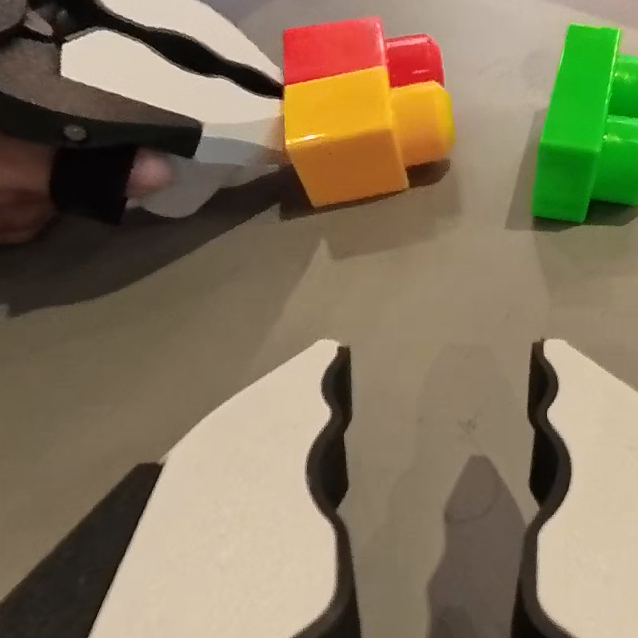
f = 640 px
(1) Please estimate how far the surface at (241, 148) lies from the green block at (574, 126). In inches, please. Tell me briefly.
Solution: Straight line: 4 inches.
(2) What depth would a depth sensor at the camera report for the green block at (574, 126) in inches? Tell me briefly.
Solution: Maybe 8 inches.
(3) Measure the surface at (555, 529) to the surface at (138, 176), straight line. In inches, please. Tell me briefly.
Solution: 8 inches
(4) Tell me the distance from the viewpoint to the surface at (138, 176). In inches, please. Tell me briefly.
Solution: Somewhere near 9 inches.
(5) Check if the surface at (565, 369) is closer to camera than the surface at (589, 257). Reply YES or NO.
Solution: YES.
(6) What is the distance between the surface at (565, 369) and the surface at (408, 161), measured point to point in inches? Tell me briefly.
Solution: Estimated: 6 inches.
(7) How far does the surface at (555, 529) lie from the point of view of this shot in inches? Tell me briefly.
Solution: Close to 3 inches.
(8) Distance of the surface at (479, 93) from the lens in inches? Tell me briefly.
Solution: Its depth is about 11 inches.
